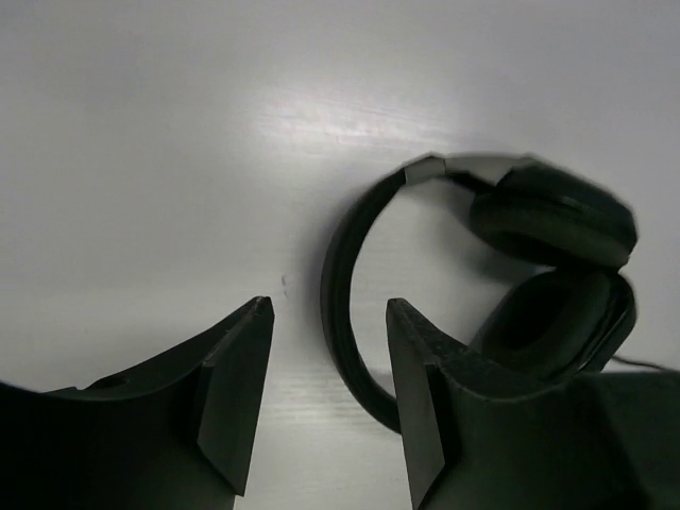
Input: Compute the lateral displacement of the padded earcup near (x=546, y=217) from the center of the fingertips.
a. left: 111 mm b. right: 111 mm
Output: b
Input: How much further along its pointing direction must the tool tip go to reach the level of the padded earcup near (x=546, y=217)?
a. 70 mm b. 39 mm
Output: a
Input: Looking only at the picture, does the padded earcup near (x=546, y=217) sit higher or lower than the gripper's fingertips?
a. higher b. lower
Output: a
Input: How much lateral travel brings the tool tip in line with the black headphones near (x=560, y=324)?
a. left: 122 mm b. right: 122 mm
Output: b
